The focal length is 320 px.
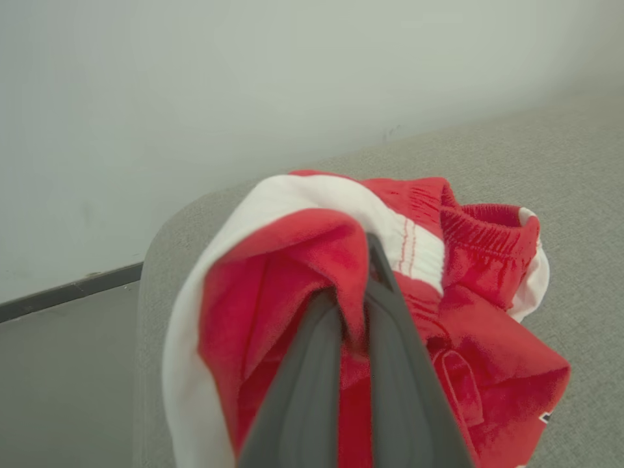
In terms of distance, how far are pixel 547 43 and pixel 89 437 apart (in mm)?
1073

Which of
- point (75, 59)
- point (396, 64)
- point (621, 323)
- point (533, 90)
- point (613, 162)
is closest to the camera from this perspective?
point (621, 323)

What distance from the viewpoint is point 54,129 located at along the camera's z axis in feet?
1.589

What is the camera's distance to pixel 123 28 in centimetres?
42.5

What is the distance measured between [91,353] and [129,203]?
323 mm

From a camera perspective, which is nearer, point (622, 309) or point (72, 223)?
point (622, 309)

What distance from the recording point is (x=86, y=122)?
0.490 meters

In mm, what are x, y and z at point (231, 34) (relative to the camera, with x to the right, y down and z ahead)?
(-107, -267, 459)

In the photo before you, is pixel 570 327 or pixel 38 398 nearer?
pixel 570 327

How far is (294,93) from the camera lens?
534 millimetres

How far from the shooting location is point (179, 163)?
56.8 cm

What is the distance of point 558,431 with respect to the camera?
14.7cm

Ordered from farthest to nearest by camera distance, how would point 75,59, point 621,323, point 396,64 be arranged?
1. point 396,64
2. point 75,59
3. point 621,323

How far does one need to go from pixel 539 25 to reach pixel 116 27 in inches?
25.60

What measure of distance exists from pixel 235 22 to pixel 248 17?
0.060 ft

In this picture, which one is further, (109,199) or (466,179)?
(109,199)

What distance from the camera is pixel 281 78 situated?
514mm

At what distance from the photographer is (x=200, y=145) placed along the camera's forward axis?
0.556 metres

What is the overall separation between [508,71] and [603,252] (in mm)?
518

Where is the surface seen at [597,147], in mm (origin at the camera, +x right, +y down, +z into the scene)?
(275, -85, 290)

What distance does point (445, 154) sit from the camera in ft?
1.052

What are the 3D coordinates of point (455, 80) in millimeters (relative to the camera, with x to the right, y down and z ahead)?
(261, -278, 581)

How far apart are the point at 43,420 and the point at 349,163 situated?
27.83 inches
